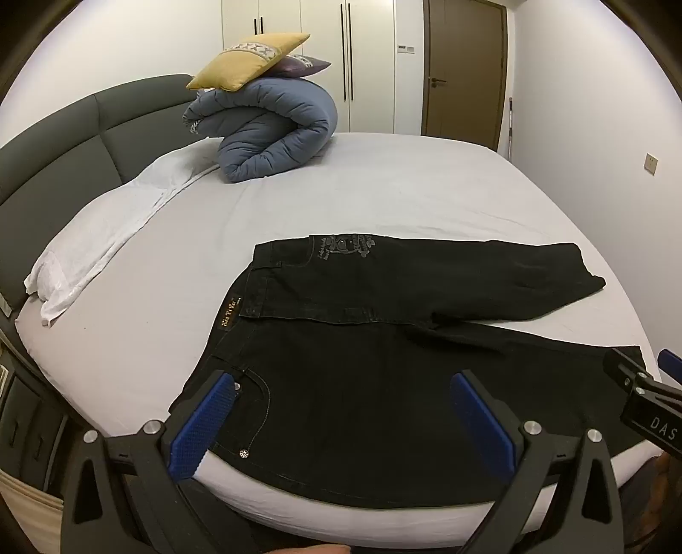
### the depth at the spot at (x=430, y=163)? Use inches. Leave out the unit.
36.3

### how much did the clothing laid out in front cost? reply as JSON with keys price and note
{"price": null, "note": "can't tell the price from a photo"}

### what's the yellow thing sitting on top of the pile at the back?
a pillow or cushion

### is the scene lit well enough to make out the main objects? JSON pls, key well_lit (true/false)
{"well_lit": true}

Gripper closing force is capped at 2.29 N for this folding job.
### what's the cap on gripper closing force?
The gripper closing force is capped at 2.29 N.

